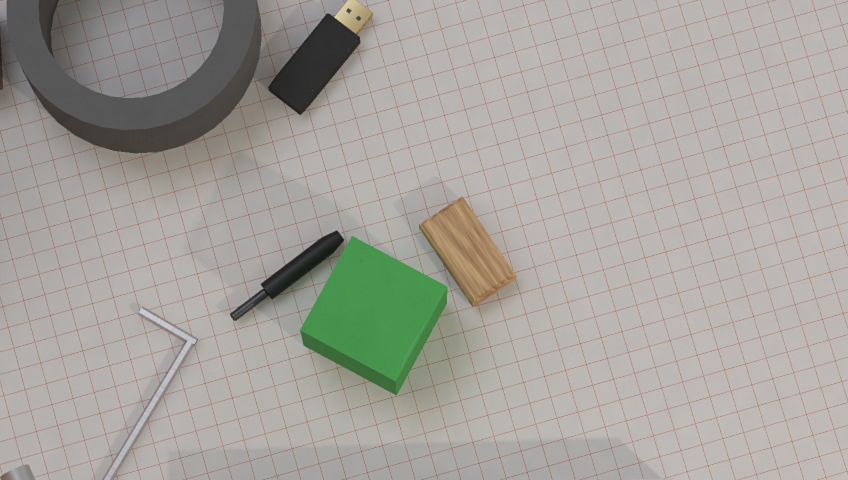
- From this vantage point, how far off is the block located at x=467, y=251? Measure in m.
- 1.43 m
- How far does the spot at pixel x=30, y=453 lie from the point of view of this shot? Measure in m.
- 1.42 m
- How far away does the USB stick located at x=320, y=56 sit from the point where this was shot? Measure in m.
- 1.44 m
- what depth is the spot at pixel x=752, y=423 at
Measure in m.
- 1.43 m
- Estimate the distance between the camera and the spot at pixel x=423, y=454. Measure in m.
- 1.42 m
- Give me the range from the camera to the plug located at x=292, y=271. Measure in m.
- 1.43 m
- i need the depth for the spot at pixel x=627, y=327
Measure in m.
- 1.43 m
